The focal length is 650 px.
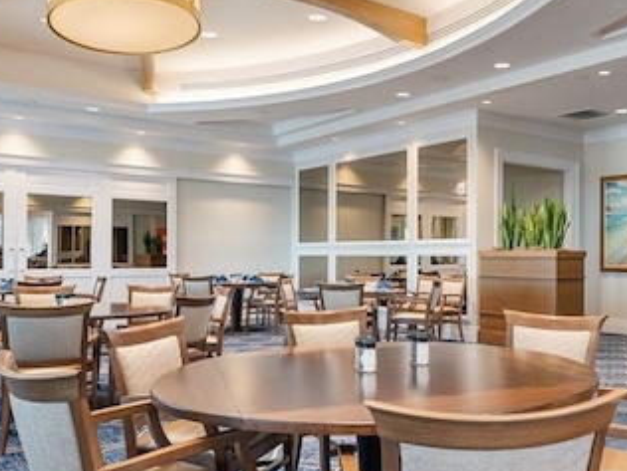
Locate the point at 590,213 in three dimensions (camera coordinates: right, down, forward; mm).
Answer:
(4275, -342, 9573)

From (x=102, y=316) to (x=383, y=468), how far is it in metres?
3.70

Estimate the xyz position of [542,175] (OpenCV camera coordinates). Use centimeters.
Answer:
(346, -90, 948)

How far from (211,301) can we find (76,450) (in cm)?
323

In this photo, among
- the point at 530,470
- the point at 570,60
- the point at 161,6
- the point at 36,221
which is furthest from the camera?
the point at 36,221

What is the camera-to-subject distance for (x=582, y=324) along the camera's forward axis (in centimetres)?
298

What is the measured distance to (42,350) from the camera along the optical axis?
165 inches

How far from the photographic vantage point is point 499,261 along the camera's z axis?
752 centimetres

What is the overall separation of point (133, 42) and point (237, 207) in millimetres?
7458

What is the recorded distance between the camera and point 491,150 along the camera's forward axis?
8661 mm

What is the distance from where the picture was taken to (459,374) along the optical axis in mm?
2289

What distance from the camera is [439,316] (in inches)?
283

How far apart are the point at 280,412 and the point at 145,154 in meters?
9.88

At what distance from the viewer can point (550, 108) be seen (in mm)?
8154

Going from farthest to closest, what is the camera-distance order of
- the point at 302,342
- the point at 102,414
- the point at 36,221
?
the point at 36,221 > the point at 302,342 > the point at 102,414

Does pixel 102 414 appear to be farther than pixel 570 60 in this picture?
No

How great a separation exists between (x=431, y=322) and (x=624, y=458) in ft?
16.1

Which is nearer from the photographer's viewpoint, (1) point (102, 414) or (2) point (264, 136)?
(1) point (102, 414)

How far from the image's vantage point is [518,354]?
2.62 meters

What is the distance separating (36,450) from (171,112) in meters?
8.15

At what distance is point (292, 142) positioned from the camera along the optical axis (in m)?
11.7

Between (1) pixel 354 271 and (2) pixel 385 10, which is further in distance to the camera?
(1) pixel 354 271

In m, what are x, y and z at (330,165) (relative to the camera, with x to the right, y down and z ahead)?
(0.34, -1.20, 11.49)
